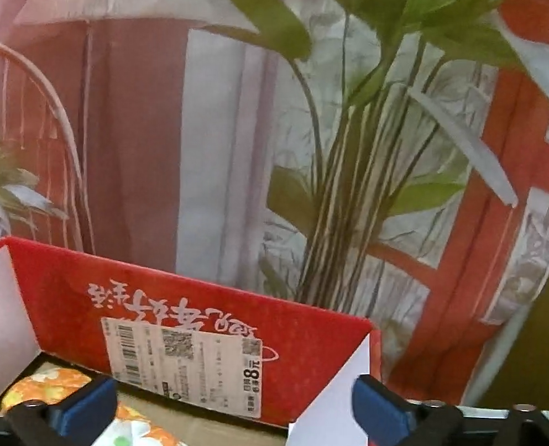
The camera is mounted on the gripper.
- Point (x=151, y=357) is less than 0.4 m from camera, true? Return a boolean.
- True
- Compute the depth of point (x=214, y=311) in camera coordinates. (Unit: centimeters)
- 27.9 cm.
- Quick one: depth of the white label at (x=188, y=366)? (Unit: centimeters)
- 29.7 cm.
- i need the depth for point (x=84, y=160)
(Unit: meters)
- 0.422 m.
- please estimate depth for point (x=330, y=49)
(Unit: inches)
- 13.8 in.
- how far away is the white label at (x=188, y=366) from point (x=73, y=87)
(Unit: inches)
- 12.3 in.
